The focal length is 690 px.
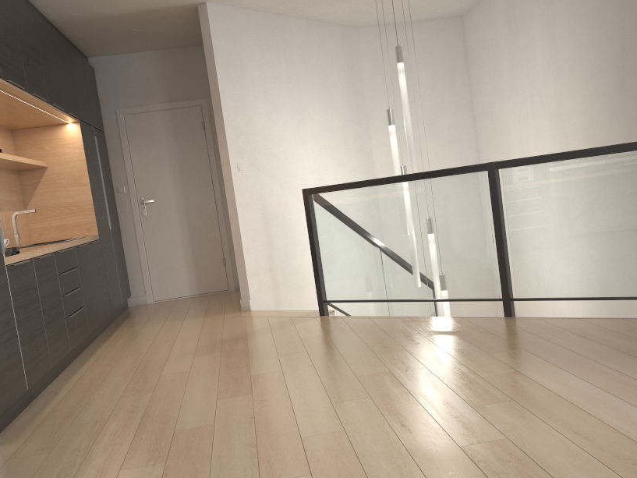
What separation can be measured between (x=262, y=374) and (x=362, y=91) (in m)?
4.63

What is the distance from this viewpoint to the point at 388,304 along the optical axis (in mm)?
6152

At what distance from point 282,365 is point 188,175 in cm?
404

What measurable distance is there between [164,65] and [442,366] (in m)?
5.23

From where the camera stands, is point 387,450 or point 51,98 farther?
point 51,98

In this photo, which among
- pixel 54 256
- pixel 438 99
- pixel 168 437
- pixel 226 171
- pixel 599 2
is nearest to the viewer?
pixel 168 437

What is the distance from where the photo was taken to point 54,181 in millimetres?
6241

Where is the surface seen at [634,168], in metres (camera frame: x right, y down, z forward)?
(1.77, -0.39, 3.89)

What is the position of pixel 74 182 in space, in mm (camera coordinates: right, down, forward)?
(-2205, -513, 6263)

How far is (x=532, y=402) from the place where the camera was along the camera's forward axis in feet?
9.22

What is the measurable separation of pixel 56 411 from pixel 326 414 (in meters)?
1.59

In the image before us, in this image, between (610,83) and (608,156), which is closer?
(608,156)

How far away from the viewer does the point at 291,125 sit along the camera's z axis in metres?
6.74

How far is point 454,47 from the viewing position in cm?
786

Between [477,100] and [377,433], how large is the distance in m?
5.76

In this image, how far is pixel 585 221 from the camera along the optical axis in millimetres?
4090

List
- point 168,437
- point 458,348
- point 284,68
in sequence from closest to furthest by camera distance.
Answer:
point 168,437 < point 458,348 < point 284,68

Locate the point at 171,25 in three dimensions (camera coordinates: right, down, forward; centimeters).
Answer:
(-138, -201, 656)

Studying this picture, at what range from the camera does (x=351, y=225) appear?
5141 millimetres

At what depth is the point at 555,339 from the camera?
3739mm

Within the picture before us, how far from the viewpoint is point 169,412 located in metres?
3.39

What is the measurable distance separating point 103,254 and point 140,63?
2293 mm

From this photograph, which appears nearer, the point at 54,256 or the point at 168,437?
the point at 168,437
